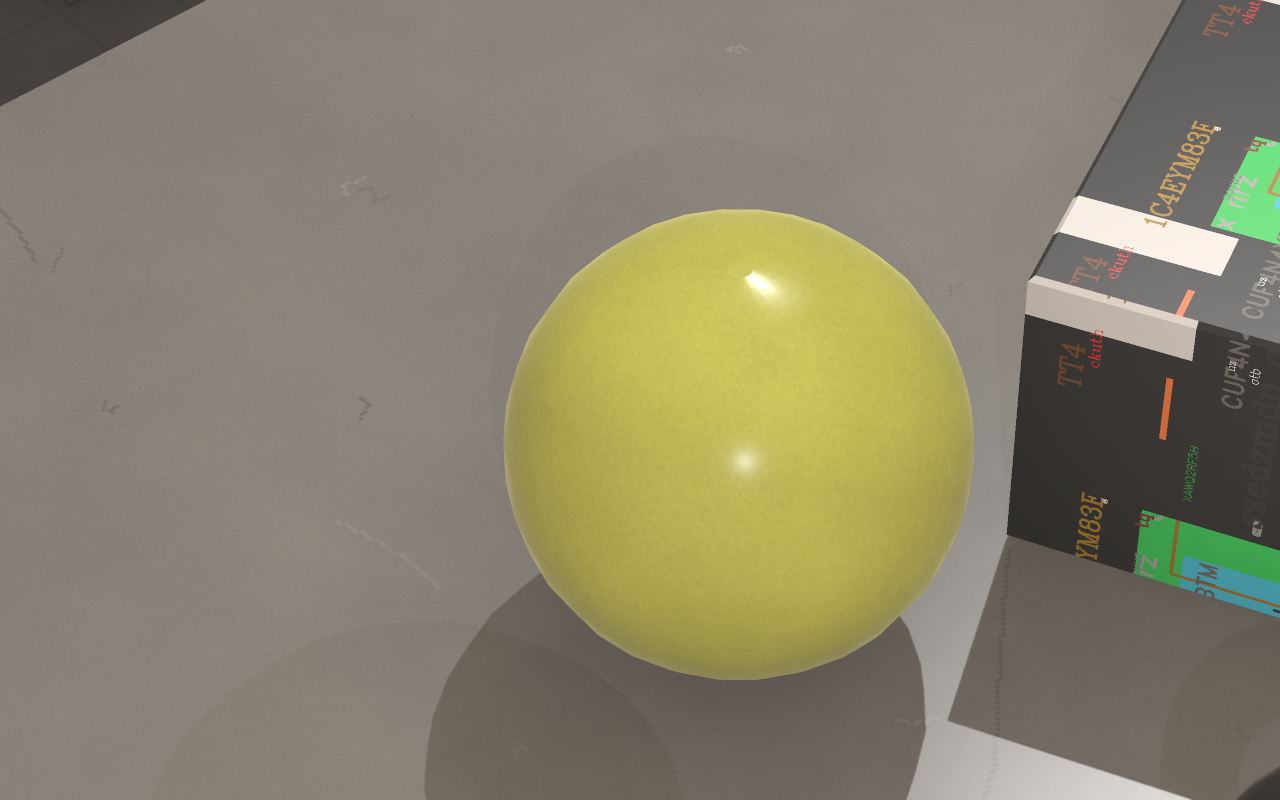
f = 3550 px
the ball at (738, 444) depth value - 47.1 cm
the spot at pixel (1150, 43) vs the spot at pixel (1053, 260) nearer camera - the spot at pixel (1053, 260)
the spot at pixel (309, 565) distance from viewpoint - 53.4 cm
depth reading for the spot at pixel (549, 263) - 58.3 cm
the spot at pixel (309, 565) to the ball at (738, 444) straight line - 9.1 cm
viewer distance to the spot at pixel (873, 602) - 48.6 cm
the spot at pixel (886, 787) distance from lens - 50.2 cm
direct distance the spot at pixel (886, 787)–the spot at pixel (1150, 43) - 17.6 cm
